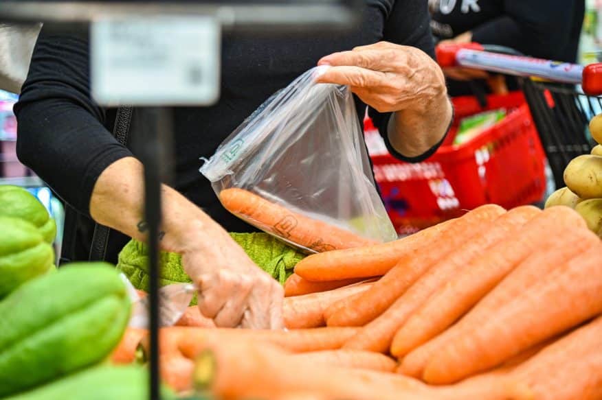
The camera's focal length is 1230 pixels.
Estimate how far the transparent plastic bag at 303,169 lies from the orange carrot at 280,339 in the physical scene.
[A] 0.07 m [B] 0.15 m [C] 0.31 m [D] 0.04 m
C
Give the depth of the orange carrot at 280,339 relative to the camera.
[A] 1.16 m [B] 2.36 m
A
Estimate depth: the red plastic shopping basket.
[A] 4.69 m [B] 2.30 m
B
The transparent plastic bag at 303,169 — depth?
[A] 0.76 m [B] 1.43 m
B
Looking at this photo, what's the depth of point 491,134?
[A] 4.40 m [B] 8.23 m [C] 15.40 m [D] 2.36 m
D
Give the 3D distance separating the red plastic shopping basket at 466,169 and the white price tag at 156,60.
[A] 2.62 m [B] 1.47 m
B
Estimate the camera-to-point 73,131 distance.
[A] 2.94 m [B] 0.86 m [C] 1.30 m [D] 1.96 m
C
